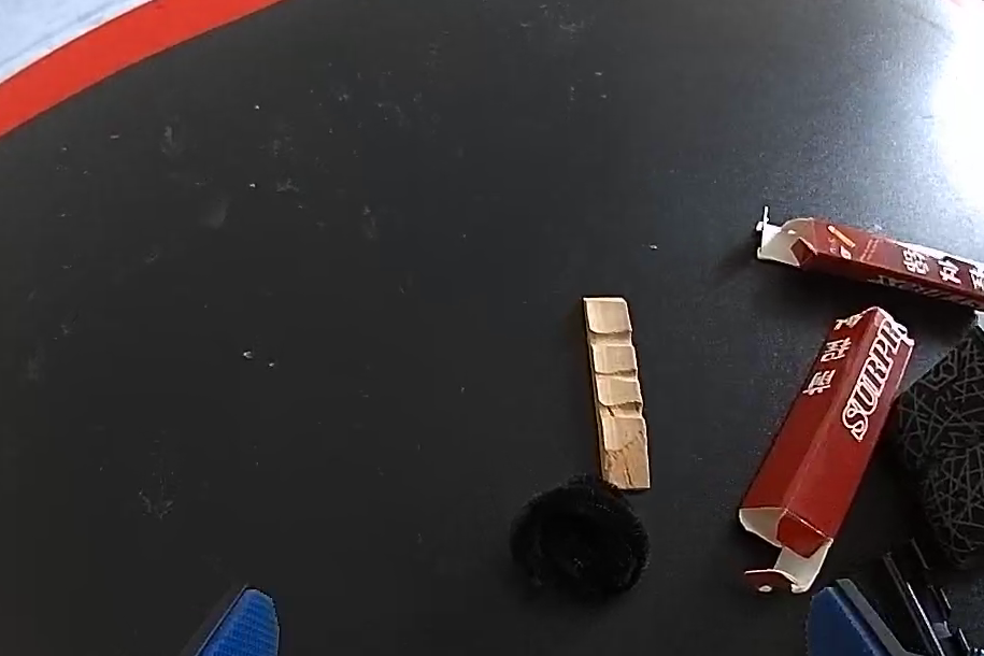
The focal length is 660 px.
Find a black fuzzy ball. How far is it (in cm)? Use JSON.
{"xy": [579, 540], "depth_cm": 14.4}
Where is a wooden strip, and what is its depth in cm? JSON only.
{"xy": [621, 424], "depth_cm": 17.1}
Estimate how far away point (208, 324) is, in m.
0.184
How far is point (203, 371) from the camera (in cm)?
17.7
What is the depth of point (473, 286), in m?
0.193
